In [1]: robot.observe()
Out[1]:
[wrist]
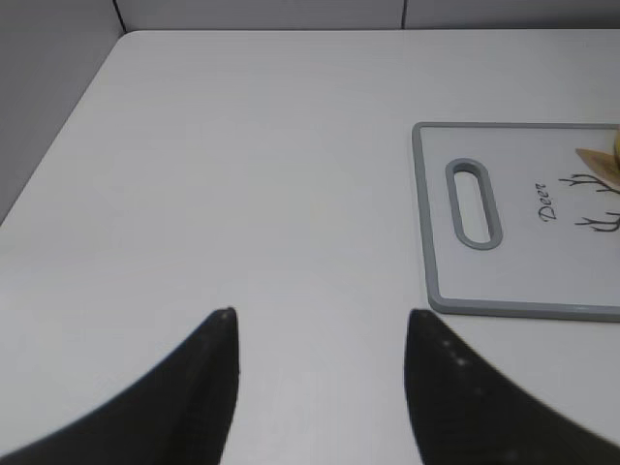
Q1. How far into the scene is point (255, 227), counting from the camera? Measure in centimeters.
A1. 44.0

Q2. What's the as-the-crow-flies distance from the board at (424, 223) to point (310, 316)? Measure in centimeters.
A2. 13.6

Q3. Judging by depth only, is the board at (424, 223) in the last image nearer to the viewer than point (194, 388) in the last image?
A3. No

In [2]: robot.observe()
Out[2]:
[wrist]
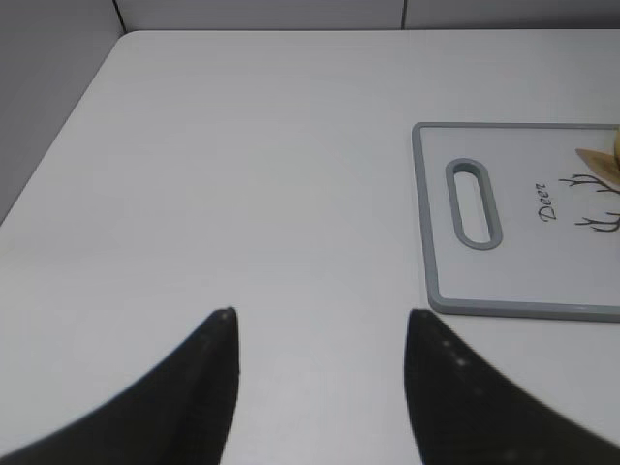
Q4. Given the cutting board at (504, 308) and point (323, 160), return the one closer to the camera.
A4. cutting board at (504, 308)

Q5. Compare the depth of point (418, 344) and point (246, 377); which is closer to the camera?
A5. point (418, 344)

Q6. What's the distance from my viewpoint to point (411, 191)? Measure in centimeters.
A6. 46.2

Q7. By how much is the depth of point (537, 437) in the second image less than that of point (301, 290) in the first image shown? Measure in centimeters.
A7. 32.9

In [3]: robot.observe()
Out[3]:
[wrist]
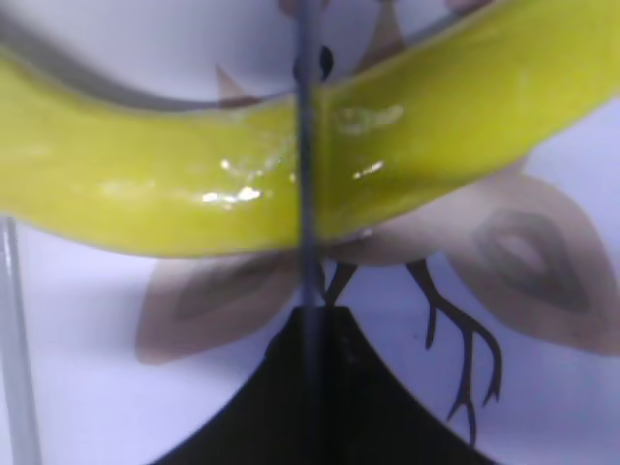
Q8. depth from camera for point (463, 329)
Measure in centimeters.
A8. 13.8

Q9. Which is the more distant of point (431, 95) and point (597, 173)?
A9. point (597, 173)

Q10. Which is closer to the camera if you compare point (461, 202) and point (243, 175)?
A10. point (243, 175)

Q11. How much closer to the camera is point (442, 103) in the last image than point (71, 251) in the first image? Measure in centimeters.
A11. 32.9

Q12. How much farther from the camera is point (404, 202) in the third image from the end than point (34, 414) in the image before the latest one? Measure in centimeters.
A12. 11.5

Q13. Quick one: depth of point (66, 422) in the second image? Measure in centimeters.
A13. 33.4

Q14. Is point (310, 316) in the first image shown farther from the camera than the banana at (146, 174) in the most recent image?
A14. Yes

